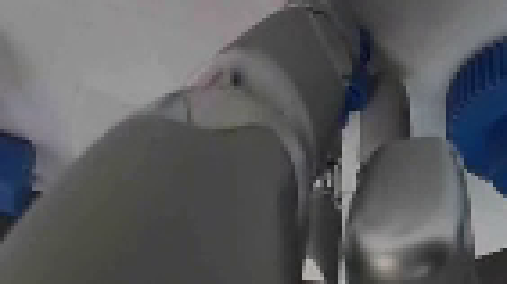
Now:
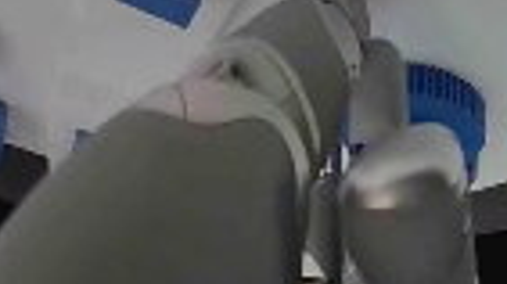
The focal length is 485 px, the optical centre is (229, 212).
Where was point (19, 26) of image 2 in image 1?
[29, 30]
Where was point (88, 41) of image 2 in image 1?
[114, 39]
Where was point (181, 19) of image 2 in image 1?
out of view
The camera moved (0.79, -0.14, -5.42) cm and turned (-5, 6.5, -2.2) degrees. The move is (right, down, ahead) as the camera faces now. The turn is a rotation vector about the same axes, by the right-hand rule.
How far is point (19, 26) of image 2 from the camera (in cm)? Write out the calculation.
Match in image 1: (29, 30)
Lens distortion: too large to triangulate
Depth: about 19.7 cm
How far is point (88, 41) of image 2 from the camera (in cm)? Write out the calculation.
Match in image 1: (114, 39)
Lens distortion: too large to triangulate
Depth: about 19.6 cm
